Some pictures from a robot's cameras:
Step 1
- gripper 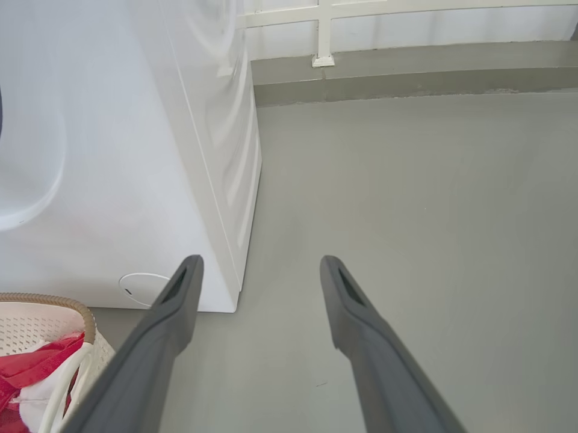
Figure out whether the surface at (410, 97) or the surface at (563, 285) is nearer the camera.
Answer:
The surface at (563, 285), by the look of it.
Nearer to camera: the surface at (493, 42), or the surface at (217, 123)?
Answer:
Should be the surface at (217, 123).
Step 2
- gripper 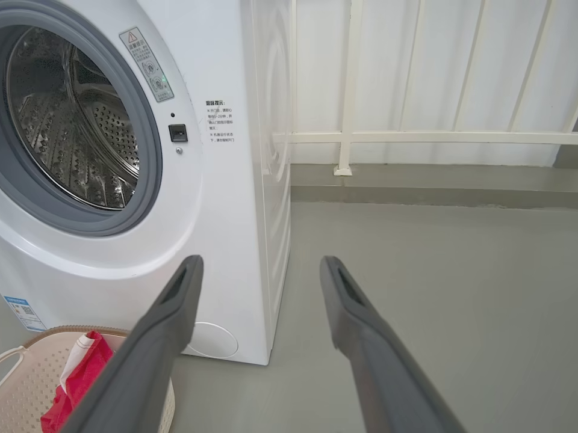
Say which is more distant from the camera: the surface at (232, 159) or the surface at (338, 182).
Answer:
The surface at (338, 182) is deeper.
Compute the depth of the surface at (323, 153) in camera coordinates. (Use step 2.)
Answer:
1350 mm, roughly.
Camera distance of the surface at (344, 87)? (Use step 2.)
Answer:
1205 mm or so.
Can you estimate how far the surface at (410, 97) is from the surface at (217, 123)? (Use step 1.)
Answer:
Looks like 823 mm.
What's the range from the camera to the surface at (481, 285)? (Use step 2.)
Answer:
I'd estimate 797 mm.
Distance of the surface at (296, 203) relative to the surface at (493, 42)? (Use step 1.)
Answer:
I'd say 998 mm.
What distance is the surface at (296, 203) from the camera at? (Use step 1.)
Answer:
668 mm.
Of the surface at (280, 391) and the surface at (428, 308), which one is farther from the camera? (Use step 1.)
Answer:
The more distant is the surface at (428, 308).
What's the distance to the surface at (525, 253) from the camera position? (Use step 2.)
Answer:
Close to 917 mm.
